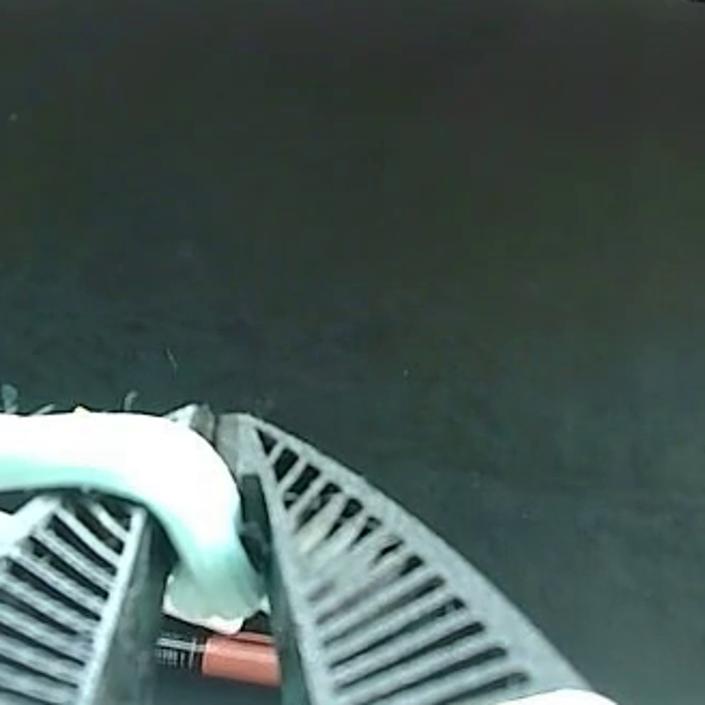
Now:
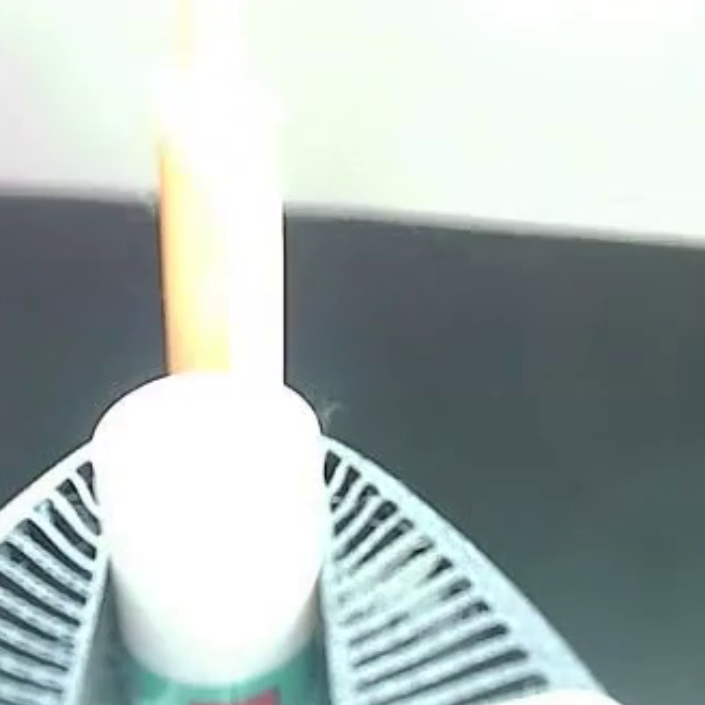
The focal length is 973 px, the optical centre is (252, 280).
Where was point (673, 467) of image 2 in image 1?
[269, 123]
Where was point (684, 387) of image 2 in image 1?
[280, 63]
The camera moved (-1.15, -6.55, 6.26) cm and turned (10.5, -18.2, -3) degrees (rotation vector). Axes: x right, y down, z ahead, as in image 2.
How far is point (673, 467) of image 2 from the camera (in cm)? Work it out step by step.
In image 1: (269, 123)
Lens distortion: small
Corrected for the turn = (269, 123) rotated by (-10.5, 18.2, 3) degrees = (593, 310)
Disparity in y = 310 - 467 = -157 px
Pixels from centre = 310 - 280 = 30 px
Depth = (focal length * move down - pixels from centre * move ahead) / disparity = (973 * (-6.55) - 30 * 6.26) / (-157) = (-6373.15 - 187.8) / (-157) = -6560.95 / (-157) = 41.8 cm
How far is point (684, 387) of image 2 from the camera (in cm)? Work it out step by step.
In image 1: (280, 63)
Lens distortion: small
Corrected for the turn = (280, 63) rotated by (-10.5, 18.2, 3) degrees = (607, 249)
Disparity in y = 249 - 387 = -138 px
Pixels from centre = 249 - 280 = -31 px
Depth = (focal length * move down - pixels from centre * move ahead) / disparity = (973 * (-6.55) - (-31) * 6.26) / (-138) = (-6373.15 - (-194.06)) / (-138) = -6179.09 / (-138) = 44.8 cm
